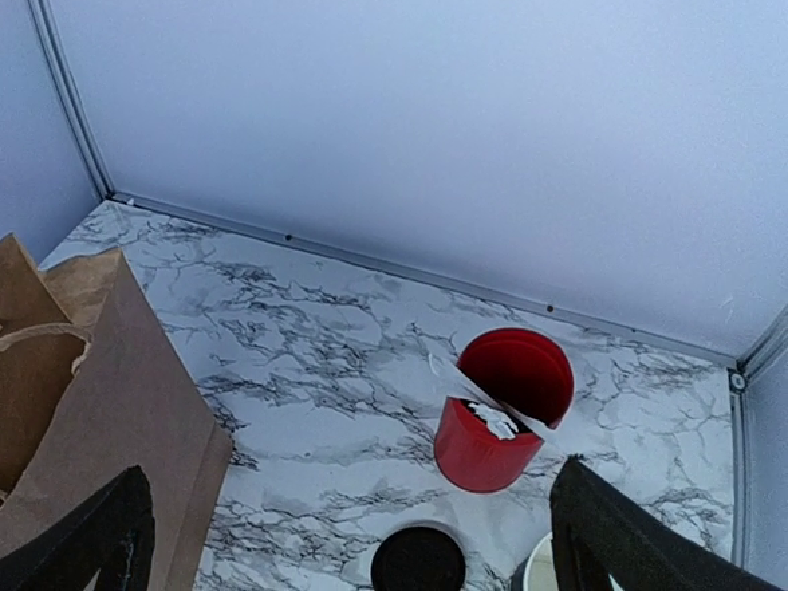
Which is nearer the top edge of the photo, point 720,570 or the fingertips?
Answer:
The fingertips are closer to the top edge than point 720,570.
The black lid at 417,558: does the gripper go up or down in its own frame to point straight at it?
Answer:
It's down in the gripper's frame.
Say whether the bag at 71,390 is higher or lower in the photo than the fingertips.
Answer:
In the photo, the bag at 71,390 appears higher than the fingertips.
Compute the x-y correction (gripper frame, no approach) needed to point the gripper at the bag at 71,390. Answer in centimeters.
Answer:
Go 13.4 cm to the left and 5.1 cm down.
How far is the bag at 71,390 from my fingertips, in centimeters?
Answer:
It measures 16.7 cm.
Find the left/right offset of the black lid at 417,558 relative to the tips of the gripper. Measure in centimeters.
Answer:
Looks like 6.3 cm to the right.
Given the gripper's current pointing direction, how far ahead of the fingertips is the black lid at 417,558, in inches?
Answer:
5.8 in or so.
